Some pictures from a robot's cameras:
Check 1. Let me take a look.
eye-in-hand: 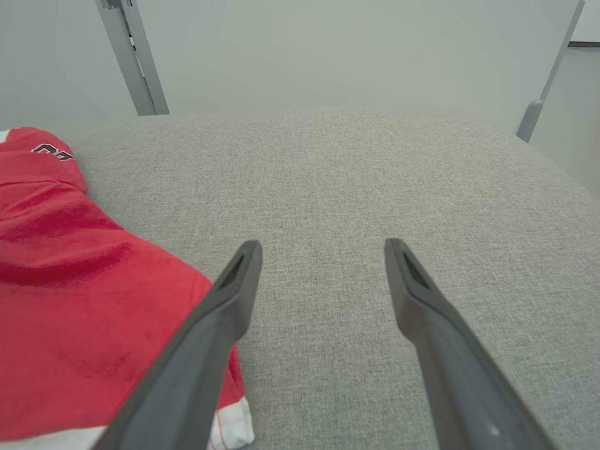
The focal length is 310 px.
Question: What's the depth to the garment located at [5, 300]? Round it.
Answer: about 16 centimeters

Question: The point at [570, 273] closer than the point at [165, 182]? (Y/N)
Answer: Y

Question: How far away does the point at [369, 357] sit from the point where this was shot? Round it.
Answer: about 16 centimeters

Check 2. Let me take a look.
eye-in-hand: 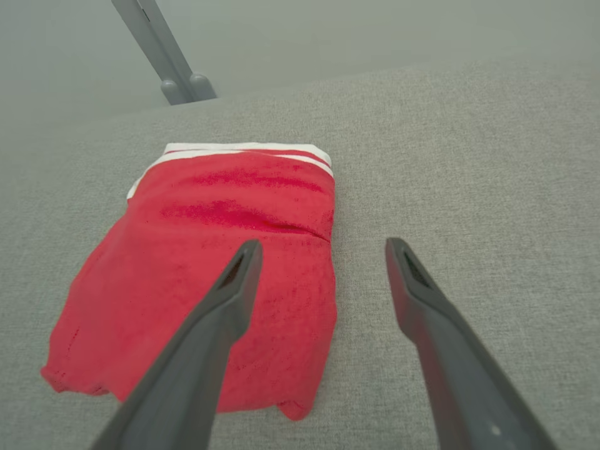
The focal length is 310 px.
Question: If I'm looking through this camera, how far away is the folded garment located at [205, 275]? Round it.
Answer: about 16 centimeters

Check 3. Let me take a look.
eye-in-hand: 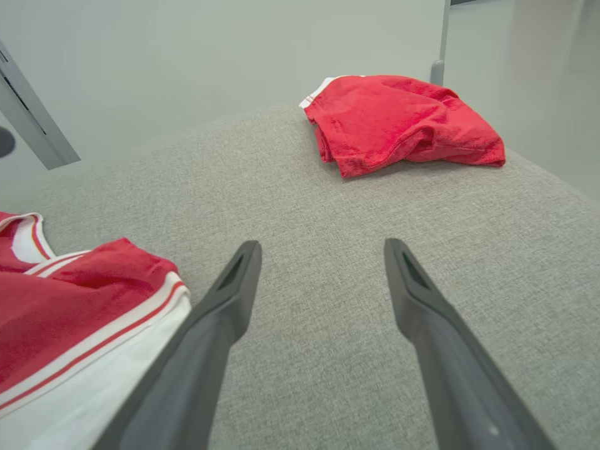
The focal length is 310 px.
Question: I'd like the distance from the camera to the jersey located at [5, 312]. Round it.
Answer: about 18 centimeters

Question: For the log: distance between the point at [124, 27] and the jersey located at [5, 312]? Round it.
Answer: about 63 centimeters

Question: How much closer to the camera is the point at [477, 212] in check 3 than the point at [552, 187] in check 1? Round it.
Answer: 6 centimeters

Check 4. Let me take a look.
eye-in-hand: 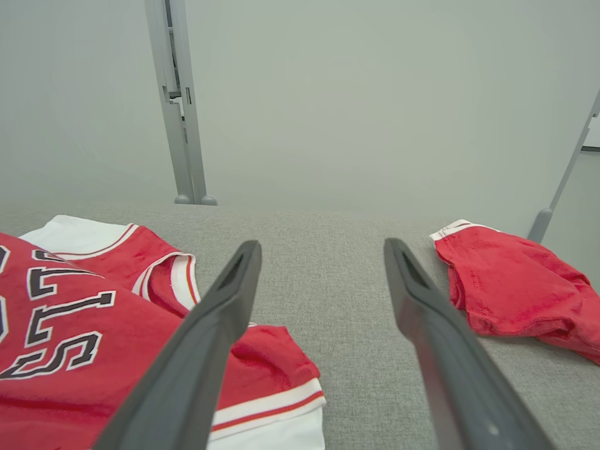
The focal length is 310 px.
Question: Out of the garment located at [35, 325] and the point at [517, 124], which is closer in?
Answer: the garment located at [35, 325]

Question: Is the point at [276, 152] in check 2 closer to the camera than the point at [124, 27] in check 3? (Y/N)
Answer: Y

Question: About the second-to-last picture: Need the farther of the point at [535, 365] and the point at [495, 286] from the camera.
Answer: the point at [495, 286]

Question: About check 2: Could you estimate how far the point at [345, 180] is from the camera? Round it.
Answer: about 24 centimeters

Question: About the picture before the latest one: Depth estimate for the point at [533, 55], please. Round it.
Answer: about 174 centimeters

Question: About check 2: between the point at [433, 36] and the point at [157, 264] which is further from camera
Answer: the point at [433, 36]

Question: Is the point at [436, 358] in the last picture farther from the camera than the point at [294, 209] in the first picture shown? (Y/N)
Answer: N

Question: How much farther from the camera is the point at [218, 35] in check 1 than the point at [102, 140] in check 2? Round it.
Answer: 30 centimeters

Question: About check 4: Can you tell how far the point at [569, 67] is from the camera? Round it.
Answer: about 68 centimeters

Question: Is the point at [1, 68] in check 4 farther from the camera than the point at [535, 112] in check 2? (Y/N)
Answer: Y

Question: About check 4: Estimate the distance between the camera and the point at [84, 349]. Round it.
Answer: about 21 centimeters

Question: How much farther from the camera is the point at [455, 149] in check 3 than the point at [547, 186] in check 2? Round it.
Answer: 3 centimeters

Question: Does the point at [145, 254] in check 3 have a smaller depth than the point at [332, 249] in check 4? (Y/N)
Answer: Y

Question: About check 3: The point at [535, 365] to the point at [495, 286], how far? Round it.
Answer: about 5 centimeters

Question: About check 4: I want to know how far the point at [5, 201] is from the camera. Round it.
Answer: about 47 centimeters

